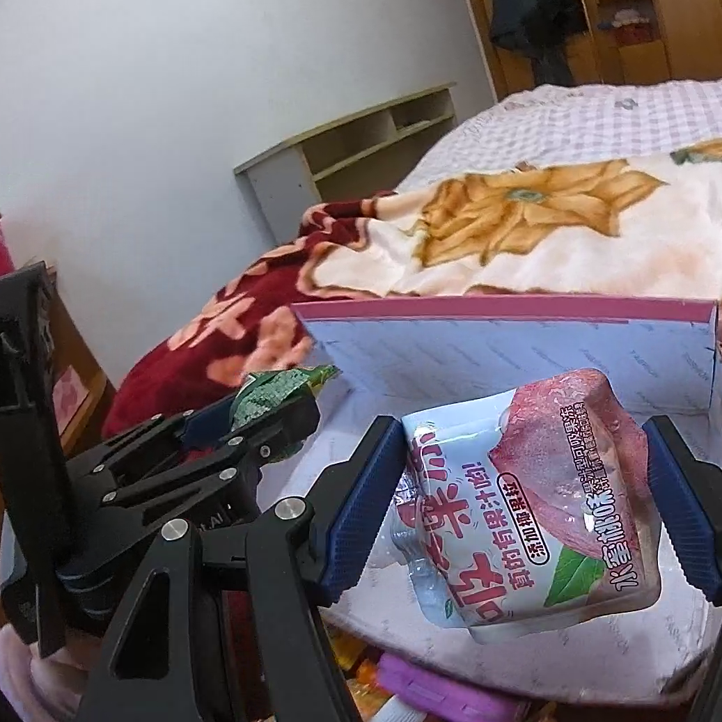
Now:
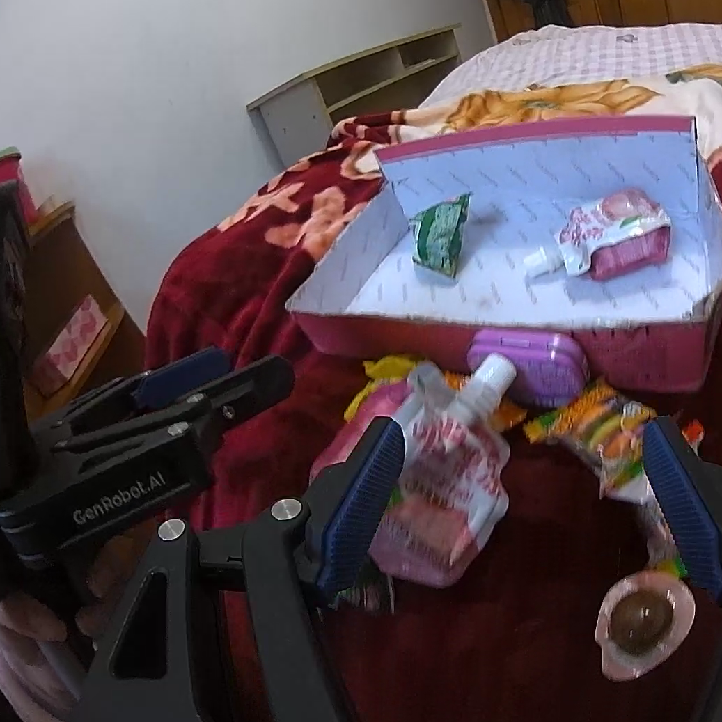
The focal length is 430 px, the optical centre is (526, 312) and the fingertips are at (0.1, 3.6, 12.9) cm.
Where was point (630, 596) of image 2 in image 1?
out of view
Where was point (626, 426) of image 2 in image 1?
out of view
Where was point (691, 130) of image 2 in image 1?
[709, 319]
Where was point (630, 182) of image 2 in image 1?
[617, 375]
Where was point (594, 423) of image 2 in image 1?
out of view
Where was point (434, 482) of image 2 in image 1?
out of view
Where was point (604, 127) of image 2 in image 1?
[580, 312]
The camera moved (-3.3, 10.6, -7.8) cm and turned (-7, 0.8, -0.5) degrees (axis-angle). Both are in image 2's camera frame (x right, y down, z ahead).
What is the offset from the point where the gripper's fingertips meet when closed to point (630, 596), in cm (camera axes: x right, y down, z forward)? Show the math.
In image 1: out of view, so can't triangulate
Estimated depth ~ 14.1 cm
Right of the camera ~ 4.2 cm
Down from the camera ~ 11.4 cm
From the fingertips = (right, down, depth) - fingertips = (4.2, 11.4, 14.1) - (0.1, 3.6, 12.9) = (4.1, 7.8, 1.2) cm
If I closed now, would that point be between the fingertips? no
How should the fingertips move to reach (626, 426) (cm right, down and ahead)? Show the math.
In image 1: out of view, so can't triangulate
Estimated depth ~ 17.8 cm
Right of the camera ~ 4.4 cm
Down from the camera ~ 4.9 cm
From the fingertips = (right, down, depth) - fingertips = (4.4, 4.9, 17.8) - (0.1, 3.6, 12.9) = (4.3, 1.3, 4.9) cm
If I closed now, would that point be between the fingertips? no
